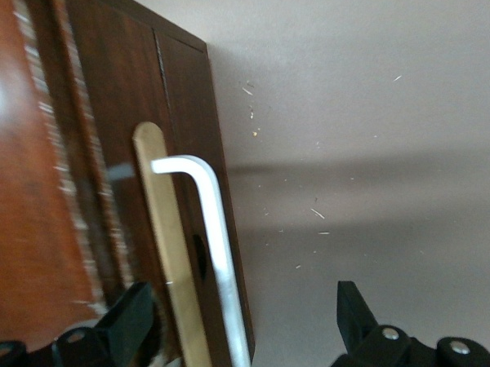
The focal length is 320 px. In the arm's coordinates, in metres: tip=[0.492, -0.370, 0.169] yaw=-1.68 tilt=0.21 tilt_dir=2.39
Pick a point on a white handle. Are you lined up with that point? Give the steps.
White handle: at (216, 245)
Where the gripper would land: (274, 192)
Error right in the image ≈ -0.019 m
Error up in the image ≈ 0.017 m (as if seen from straight overhead; perspective puts the point's pixel below the landing spot)
Image right, in the arm's axes = (cos(yaw), sin(yaw)) = (cos(-1.68), sin(-1.68)) = (-0.109, -0.994)
Image up, in the arm's axes = (-sin(yaw), cos(yaw)) = (0.994, -0.109)
Move = error right × image right + error up × image up = -0.019 × (-0.109, -0.994) + 0.017 × (0.994, -0.109) = (0.019, 0.017) m
Goal = tip + move = (0.492, -0.370) + (0.019, 0.017) = (0.511, -0.353) m
Distance to move = √(0.019² + 0.017²) = 0.025 m
Lined up (within 0.02 m)? 0.025 ≥ 0.02, so no
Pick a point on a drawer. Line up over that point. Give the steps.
Drawer: at (184, 180)
Where the gripper would land: (274, 192)
Error right in the image ≈ -0.050 m
Error up in the image ≈ 0.045 m
Image right, in the arm's axes = (cos(yaw), sin(yaw)) = (cos(-1.68), sin(-1.68)) = (-0.109, -0.994)
Image up, in the arm's axes = (-sin(yaw), cos(yaw)) = (0.994, -0.109)
Move = error right × image right + error up × image up = -0.050 × (-0.109, -0.994) + 0.045 × (0.994, -0.109) = (0.050, 0.045) m
Goal = tip + move = (0.492, -0.370) + (0.050, 0.045) = (0.542, -0.325) m
Distance to move = √(0.050² + 0.045²) = 0.067 m
Lined up before moving (within 0.02 m)? 0.067 ≥ 0.02, so no
